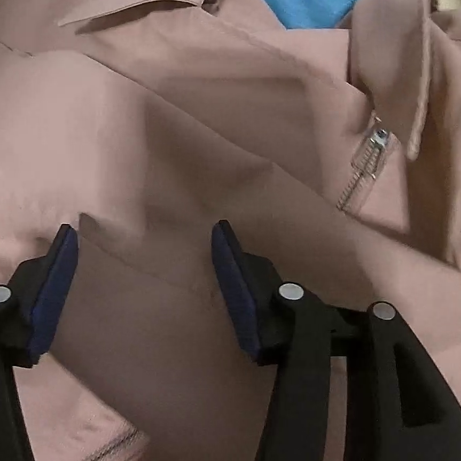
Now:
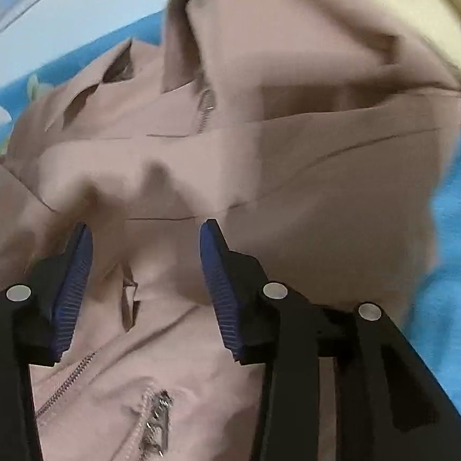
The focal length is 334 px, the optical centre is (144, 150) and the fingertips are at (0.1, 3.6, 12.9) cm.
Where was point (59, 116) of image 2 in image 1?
[88, 16]
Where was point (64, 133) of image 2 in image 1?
[80, 39]
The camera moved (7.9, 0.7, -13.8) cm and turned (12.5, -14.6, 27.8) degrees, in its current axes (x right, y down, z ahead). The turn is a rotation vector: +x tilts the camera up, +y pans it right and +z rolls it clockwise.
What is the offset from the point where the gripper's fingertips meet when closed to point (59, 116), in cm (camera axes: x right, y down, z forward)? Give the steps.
Match in image 1: (88, 16)
Lens distortion: noticeable, but triangulation still works here
Without the rotation = (88, 16) rotated by (-12.5, 14.6, -27.8) degrees = (137, 113)
Disparity in x = 137 - 59 = 78 px
Pixels from centre = 137 - 144 = -7 px
Depth = (focal length * move right - pixels from centre * move ahead) / disparity = (334 * 7.9 - (-7) * (-13.8)) / 78 = (2638.6 - 96.6) / 78 = 2542 / 78 = 32.6 cm
Right of the camera ~ -8.5 cm
Down from the camera ~ -3.4 cm
From the fingertips = (right, down, depth) - fingertips = (-8.5, -3.4, 32.6) - (0.1, 3.6, 12.9) = (-8.6, -7.0, 19.7) cm
Between the fingers? no
